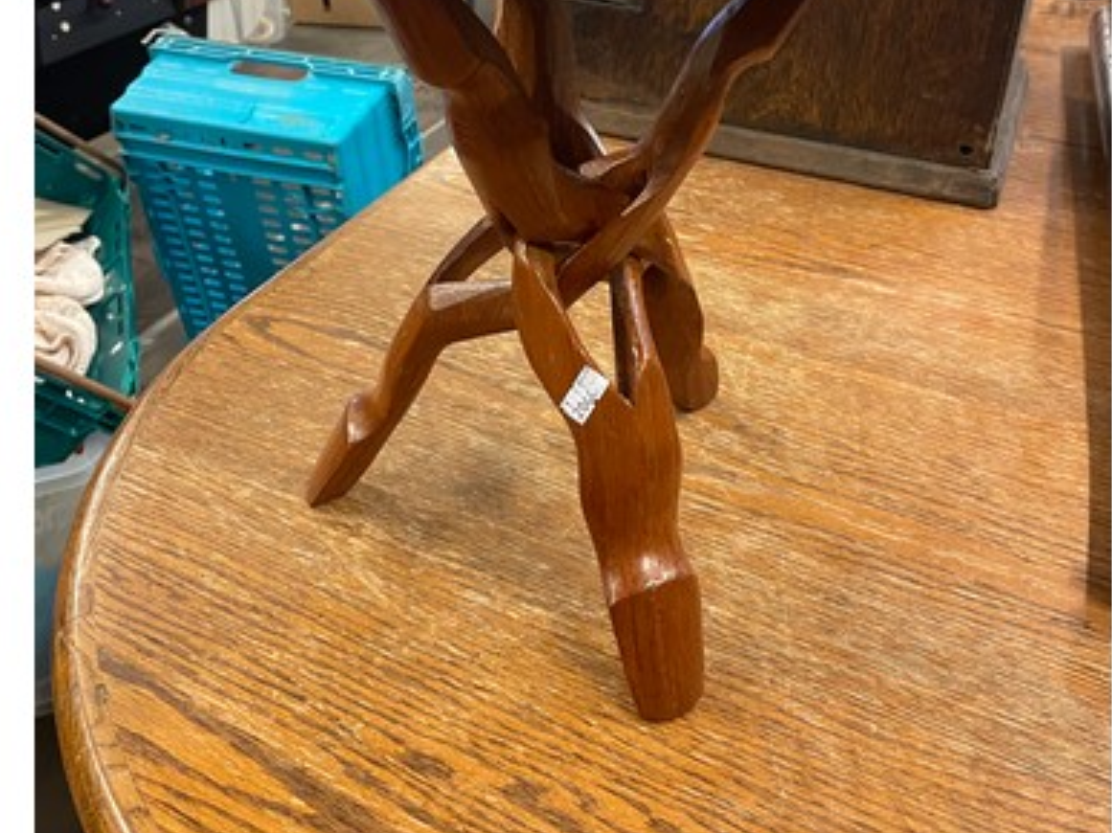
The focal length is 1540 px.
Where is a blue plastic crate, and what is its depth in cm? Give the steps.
Position in the image: (254, 159)
Edge pixels: (145, 211), (409, 84)
Size in pixels = √((409 − 145)² + (211 − 84)²) = 293 px
Real size ≈ 34.6 cm
Depth = focal length × real size ÷ size in pixels = 1540 × 34.6 ÷ 293 = 181.9 cm
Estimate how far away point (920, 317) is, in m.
1.236
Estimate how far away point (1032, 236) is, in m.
1.345
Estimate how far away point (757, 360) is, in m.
1.187
